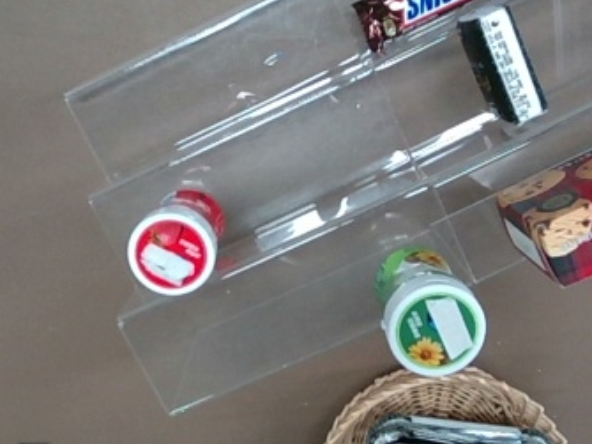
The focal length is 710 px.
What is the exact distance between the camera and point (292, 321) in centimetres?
50.0

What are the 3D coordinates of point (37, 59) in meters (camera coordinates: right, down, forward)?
(-0.203, -0.128, 0.554)

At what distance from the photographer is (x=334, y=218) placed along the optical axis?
52.3 cm

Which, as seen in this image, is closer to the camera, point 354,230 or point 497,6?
point 497,6

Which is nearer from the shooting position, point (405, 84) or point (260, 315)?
point (260, 315)

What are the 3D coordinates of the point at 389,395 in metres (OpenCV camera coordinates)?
(0.079, 0.146, 0.592)

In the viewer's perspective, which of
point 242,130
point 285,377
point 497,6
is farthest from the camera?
point 285,377

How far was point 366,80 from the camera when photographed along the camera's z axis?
55.6 cm

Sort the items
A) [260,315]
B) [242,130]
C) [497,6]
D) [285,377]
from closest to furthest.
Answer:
[497,6]
[260,315]
[242,130]
[285,377]

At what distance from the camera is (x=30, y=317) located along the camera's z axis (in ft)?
2.004

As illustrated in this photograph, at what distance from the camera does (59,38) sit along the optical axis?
55.0 centimetres

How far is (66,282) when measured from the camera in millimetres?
602

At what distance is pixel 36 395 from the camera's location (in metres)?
0.630

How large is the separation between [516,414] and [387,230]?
22.0 centimetres

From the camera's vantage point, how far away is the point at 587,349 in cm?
61.6

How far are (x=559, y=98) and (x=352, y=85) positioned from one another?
0.550 ft

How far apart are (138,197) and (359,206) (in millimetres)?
179

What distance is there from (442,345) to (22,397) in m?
0.423

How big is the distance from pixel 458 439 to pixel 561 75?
306 millimetres

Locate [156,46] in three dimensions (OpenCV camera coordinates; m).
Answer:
(-0.109, -0.137, 0.548)

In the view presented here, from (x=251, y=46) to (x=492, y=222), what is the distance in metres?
0.226

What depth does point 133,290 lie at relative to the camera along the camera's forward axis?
58.9cm

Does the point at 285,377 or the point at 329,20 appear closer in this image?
the point at 329,20
